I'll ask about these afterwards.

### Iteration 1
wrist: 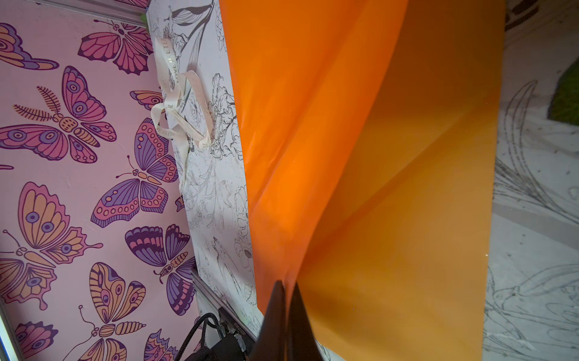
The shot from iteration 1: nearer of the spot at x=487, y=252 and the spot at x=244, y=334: The spot at x=487, y=252
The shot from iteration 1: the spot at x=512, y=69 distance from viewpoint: 111 mm

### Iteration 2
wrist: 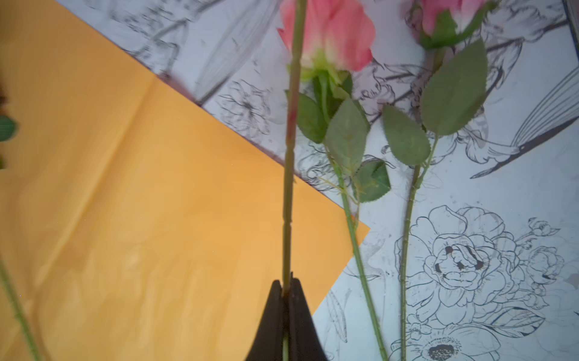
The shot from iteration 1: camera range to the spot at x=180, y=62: 428 mm
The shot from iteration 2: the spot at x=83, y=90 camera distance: 231 mm
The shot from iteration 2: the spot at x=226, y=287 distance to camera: 218 mm
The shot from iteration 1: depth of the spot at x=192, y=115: 436 mm
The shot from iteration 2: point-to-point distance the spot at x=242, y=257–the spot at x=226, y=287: 36 mm
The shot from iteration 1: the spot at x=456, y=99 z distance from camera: 128 mm
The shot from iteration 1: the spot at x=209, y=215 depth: 477 mm
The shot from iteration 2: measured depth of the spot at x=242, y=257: 215 mm
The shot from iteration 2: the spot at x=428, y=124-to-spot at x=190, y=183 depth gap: 42 mm
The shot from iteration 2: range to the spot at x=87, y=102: 230 mm
